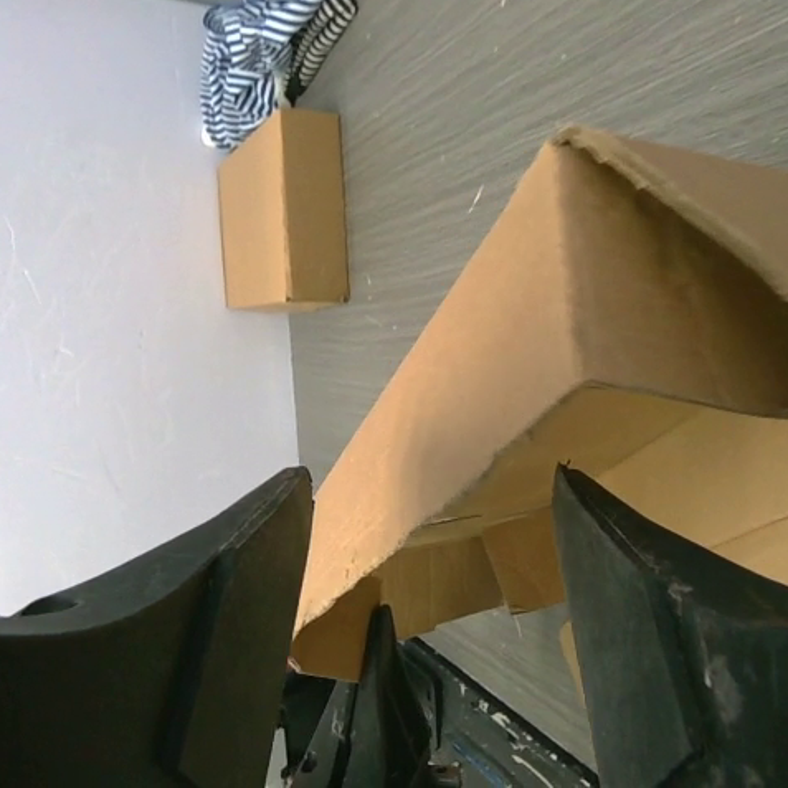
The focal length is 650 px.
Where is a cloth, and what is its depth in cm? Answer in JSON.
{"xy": [273, 40], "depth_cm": 60.6}
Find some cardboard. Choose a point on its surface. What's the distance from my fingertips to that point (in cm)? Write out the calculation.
Where the fingertips would meet: pixel (426, 477), depth ~ 14.9 cm
Cardboard: pixel (281, 184), depth ~ 61.4 cm
Forward = object depth - fingertip depth = 61.4 - 14.9 = 46.5 cm
Right of the fingertips ~ -14.4 cm
Down from the fingertips ~ -22.2 cm
Straight-line distance = sqrt(forward**2 + right**2 + down**2) = sqrt(46.5**2 + (-14.4)**2 + (-22.2)**2) = 53.5 cm
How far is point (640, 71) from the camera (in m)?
0.325
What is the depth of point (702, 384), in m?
0.101
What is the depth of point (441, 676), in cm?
56.0
